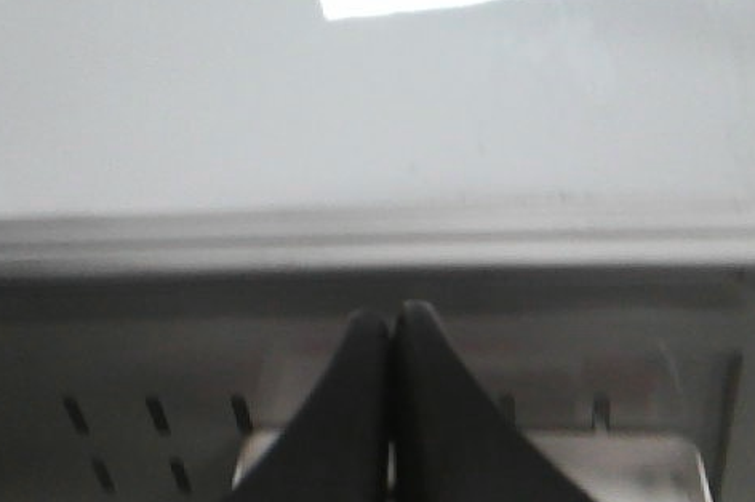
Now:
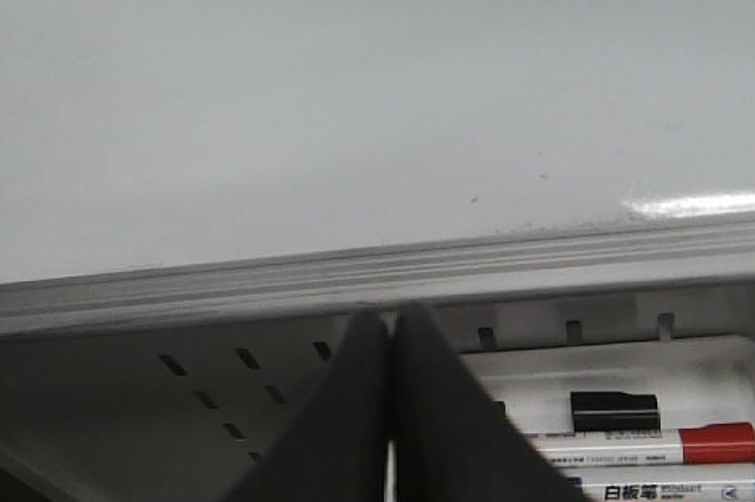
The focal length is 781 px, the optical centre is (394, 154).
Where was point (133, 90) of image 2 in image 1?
[101, 51]
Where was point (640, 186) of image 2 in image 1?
[573, 170]
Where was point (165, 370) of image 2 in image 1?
[65, 420]
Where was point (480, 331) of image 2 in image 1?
hidden
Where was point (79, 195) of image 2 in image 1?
[24, 144]
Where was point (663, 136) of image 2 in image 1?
[596, 126]
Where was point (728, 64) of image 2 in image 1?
[657, 67]
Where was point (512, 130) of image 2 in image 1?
[456, 112]
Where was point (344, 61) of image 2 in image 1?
[306, 42]
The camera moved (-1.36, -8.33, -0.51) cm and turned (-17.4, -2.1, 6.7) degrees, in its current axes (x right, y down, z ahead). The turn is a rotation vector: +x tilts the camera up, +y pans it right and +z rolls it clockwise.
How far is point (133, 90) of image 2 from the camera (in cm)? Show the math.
Match in image 1: (101, 51)
Lens distortion: small
Without the rotation = (101, 51) rotated by (17.4, 2.1, -6.7) degrees = (85, -167)
Parallax in y = -167 − 90 = -257 px
Pixels from centre = -167 − 154 = -321 px
Depth = (focal length × move down − pixels from centre × move ahead) ÷ parallax = (781 × (-8.33) − (-321) × (-0.51)) ÷ (-257) = (-6505.73 − 163.71) ÷ (-257) = -6669.44 ÷ (-257) = 26.0 cm
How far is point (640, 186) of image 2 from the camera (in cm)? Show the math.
Match in image 1: (573, 170)
Lens distortion: small
Without the rotation = (573, 170) rotated by (17.4, 2.1, -6.7) degrees = (599, -98)
Parallax in y = -98 − 186 = -284 px
Pixels from centre = -98 − 154 = -252 px
Depth = (focal length × move down − pixels from centre × move ahead) ÷ parallax = (781 × (-8.33) − (-252) × (-0.51)) ÷ (-284) = (-6505.73 − 128.52) ÷ (-284) = -6634.25 ÷ (-284) = 23.4 cm
